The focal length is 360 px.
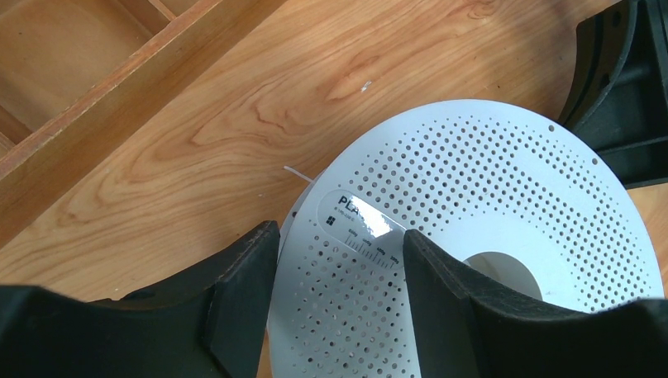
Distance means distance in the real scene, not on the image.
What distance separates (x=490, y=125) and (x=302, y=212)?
0.326ft

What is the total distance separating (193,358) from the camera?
67 millimetres

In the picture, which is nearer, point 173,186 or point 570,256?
point 570,256

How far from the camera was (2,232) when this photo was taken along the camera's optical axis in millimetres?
169

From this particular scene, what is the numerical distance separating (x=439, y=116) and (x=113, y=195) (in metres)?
0.173

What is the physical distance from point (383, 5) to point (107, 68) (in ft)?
0.567

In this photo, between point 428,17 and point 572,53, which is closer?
point 428,17

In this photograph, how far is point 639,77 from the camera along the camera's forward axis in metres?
0.189

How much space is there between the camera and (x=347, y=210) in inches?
5.87

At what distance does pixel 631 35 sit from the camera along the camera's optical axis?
0.180m

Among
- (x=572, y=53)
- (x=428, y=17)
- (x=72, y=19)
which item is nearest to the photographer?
(x=72, y=19)

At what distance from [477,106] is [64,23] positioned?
221 mm

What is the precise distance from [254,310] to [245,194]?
0.106 meters

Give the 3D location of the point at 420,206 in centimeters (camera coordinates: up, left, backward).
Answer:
(-0.8, -3.8, -15.8)

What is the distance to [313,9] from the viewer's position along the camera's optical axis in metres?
0.229

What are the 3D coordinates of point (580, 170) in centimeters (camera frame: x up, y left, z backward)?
(0.9, -12.5, -17.7)

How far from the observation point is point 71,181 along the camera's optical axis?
0.182 meters

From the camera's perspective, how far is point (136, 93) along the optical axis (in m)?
0.171

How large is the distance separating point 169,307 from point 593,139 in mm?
235

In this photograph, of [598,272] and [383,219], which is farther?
[598,272]

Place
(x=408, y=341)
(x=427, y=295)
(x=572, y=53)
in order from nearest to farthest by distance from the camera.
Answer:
(x=427, y=295), (x=408, y=341), (x=572, y=53)

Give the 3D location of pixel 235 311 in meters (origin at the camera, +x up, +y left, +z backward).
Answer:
(-0.032, 0.025, -0.092)

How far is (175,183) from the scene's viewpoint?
199 millimetres
